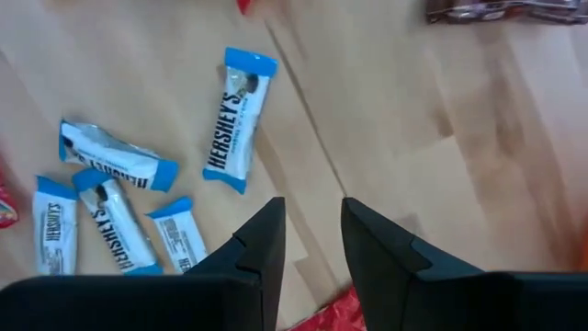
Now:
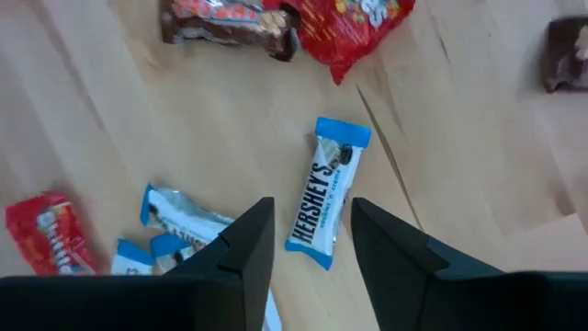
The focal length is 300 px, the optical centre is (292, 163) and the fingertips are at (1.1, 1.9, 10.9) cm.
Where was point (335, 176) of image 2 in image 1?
[243, 104]
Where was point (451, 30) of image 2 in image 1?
out of view
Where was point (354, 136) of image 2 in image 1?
[261, 67]
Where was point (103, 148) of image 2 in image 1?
[9, 84]
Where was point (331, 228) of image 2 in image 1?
[242, 153]
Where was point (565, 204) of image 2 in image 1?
[445, 127]
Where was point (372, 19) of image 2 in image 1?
out of view
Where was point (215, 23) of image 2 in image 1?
out of view
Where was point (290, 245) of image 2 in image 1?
[208, 173]
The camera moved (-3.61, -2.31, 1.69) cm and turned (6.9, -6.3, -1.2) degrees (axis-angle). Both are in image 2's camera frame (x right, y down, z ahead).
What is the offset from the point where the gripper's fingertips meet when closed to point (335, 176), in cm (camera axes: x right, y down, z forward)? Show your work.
Same point in image 1: (243, 104)
Lens distortion: small
With the camera's turn undone = (243, 104) rotated by (-6.9, 6.3, 1.2) degrees = (278, 141)
Shift in x = 278 - 335 = -57 px
Pixels from centre = 278 - 292 = -14 px
Depth = (focal length * move right - pixels from centre * move ahead) / shift = (300 * (-3.61) - (-14) * 1.69) / (-57) = (-1083 - (-23.66)) / (-57) = -1059.34 / (-57) = 18.6 cm
Right of the camera = (x - centre x) * depth / focal length = (335 - 292) * 18.6 / 300 = 2.7 cm
Down from the camera = (y - centre y) * depth / focal length = (176 - 163) * 18.6 / 300 = 0.8 cm
Offset = (right, down, depth) - fingertips = (2.7, 0.8, 18.6) - (1.1, 1.9, 10.9) = (1.6, -1.1, 7.7) cm
Would closing now pinch that exact spot? no
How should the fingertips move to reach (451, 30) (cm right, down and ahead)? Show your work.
Same point in image 1: out of view, so can't triangulate
Depth ~ 17.8 cm
Right of the camera = (x - centre x) * depth / focal length = (451 - 292) * 17.8 / 300 = 9.4 cm
Down from the camera = (y - centre y) * depth / focal length = (30 - 163) * 17.8 / 300 = -7.9 cm
Offset = (right, down, depth) - fingertips = (9.4, -7.9, 17.8) - (1.1, 1.9, 10.9) = (8.3, -9.8, 6.9) cm
Would closing now pinch that exact spot? no
